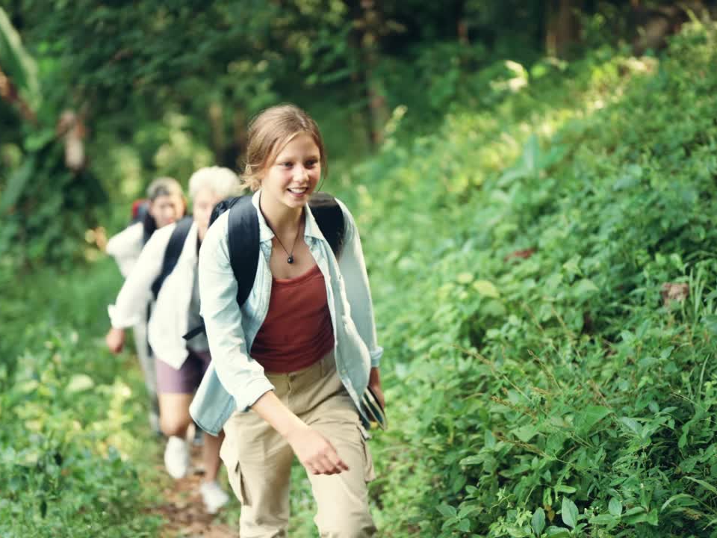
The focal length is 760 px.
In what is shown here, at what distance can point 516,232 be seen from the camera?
238 inches

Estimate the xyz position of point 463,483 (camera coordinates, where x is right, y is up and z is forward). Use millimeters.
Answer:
(522, -1065, 3795)

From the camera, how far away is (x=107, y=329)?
989cm

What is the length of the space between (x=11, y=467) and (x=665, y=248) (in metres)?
4.40

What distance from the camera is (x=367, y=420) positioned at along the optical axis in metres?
3.37

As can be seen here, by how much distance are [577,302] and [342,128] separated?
524 inches

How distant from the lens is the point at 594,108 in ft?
24.3

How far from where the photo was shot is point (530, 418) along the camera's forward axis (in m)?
3.72

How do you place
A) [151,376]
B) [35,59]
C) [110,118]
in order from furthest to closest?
[110,118] > [35,59] > [151,376]

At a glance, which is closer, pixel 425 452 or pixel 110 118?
pixel 425 452

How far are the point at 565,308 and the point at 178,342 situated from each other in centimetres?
239

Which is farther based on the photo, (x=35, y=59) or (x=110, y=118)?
(x=110, y=118)

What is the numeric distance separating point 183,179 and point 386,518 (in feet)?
58.4

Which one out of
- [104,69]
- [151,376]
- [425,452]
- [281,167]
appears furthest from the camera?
[104,69]

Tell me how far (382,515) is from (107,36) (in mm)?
8450

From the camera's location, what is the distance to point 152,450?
6.30m

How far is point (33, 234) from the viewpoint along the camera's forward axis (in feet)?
44.3

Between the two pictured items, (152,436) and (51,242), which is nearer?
(152,436)

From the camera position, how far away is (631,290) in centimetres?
483

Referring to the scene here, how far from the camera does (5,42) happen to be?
39.6ft

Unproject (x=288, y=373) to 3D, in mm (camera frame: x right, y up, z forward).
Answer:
(-292, -435, 3172)

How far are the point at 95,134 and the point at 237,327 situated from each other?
15909mm

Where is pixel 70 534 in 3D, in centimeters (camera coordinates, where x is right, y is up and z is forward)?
(-164, -152, 432)
